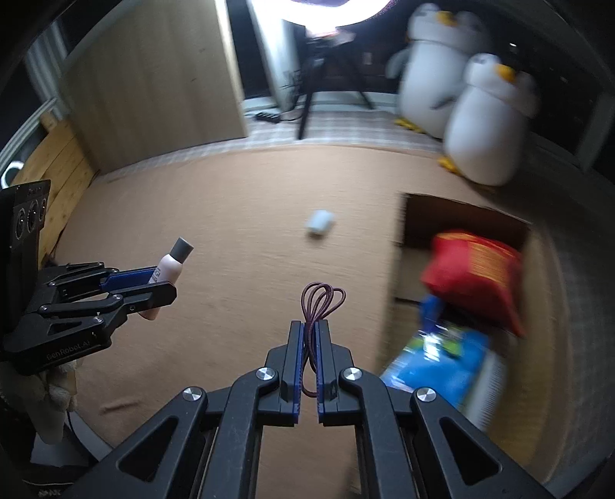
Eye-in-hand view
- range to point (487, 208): 18.5 cm
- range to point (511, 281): 14.7 cm
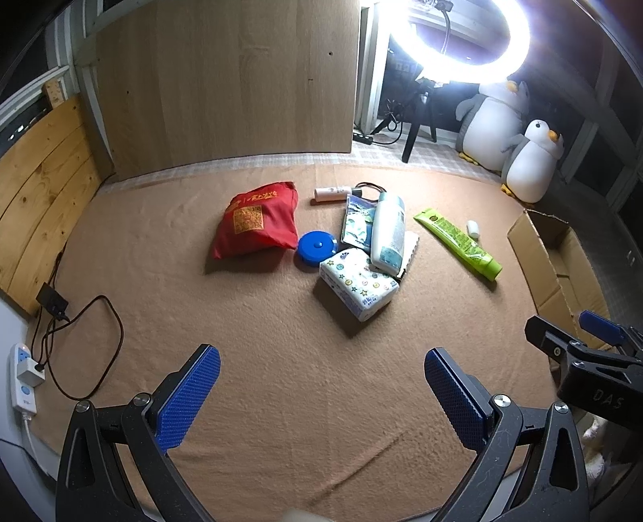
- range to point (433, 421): 20.0 cm
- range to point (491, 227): 36.1 cm
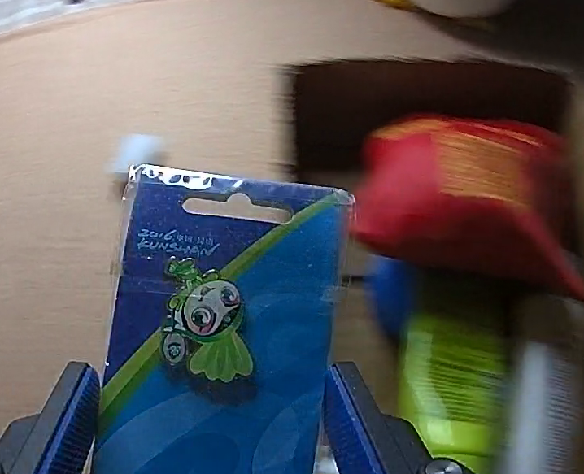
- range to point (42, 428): 7.9 cm
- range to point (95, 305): 24.1 cm
